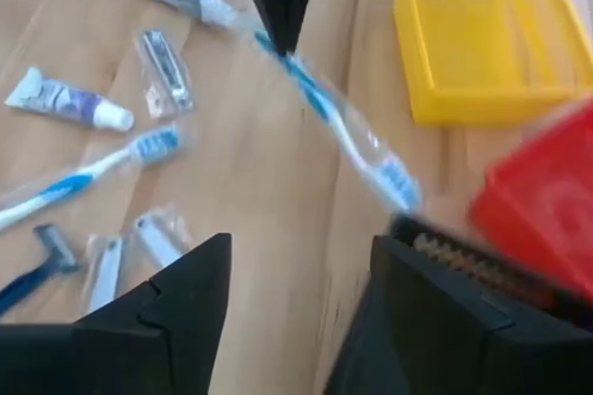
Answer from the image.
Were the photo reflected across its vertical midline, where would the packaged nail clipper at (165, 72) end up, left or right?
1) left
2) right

2) right

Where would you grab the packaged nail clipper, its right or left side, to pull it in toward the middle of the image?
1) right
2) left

1) right

